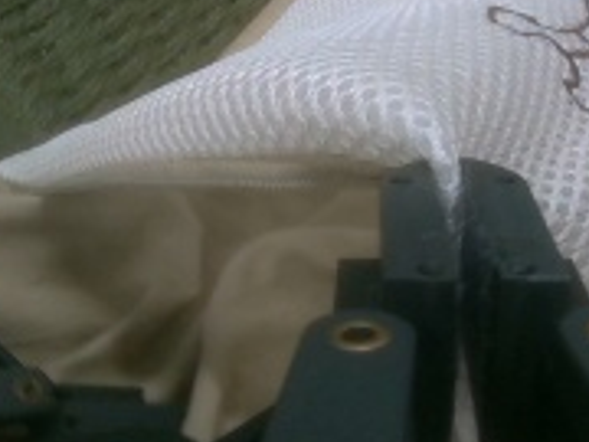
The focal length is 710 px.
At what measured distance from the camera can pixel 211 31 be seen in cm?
36.6

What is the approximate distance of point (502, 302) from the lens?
75 millimetres

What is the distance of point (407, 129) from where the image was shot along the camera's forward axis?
0.371ft

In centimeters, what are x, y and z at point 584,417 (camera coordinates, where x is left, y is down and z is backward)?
(-2.6, 1.7, -6.2)

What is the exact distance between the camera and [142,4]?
1.026 feet

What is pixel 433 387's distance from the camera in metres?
0.079

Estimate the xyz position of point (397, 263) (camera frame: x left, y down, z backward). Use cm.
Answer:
(-1.2, 0.5, -8.0)

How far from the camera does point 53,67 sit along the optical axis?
286 mm

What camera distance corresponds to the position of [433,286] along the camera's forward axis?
7.7 centimetres

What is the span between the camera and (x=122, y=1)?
302 millimetres

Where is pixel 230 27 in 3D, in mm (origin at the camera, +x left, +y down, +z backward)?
(33, -103, -380)

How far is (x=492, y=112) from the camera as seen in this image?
0.161 m
